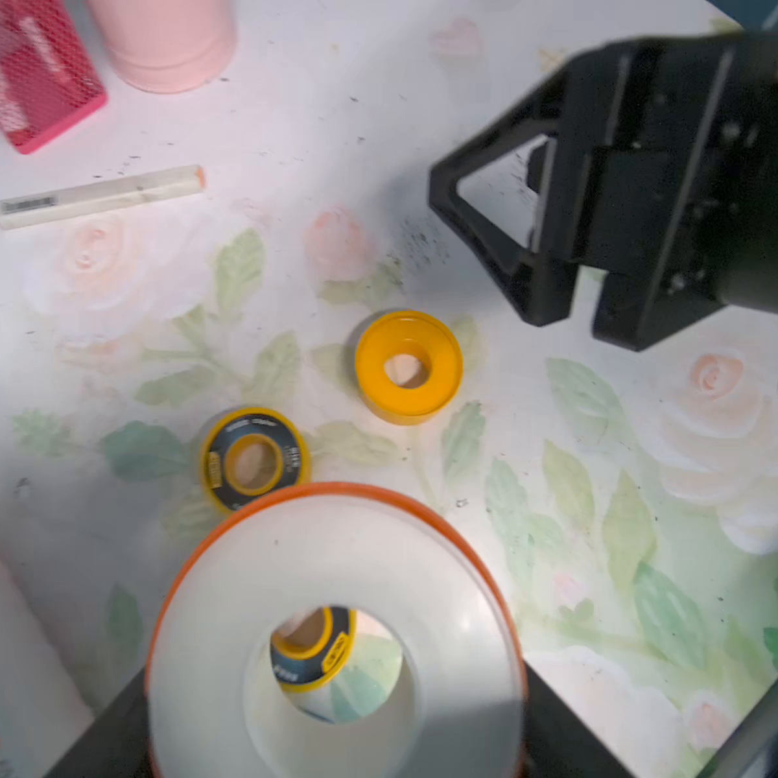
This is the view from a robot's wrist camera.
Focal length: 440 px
Hey, is the black-labelled yellow spool at pixel (221, 464) within 20 cm of your fingertips right now? Answer yes or no.
Answer:
Yes.
State the distance between the gripper fingertips and the plain yellow spool at pixel (437, 397). Give it in centimeters. Reply in plain English.
Answer:
15.3 cm from the fingertips.
